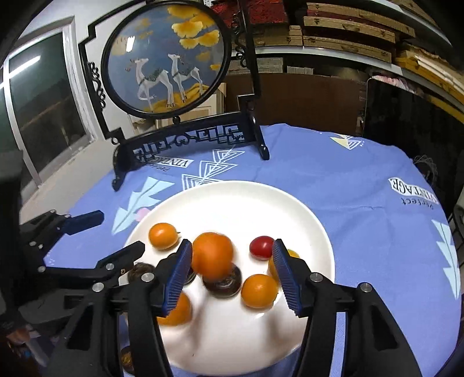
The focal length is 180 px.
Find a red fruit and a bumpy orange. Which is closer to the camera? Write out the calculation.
Red fruit: pixel (261, 245), depth ≈ 19.0 cm
Bumpy orange: pixel (181, 314), depth ≈ 13.7 cm
Depths: 13.7 < 19.0
Closer: bumpy orange
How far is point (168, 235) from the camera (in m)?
0.214
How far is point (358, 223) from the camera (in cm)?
21.4
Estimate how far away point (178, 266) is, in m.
0.089
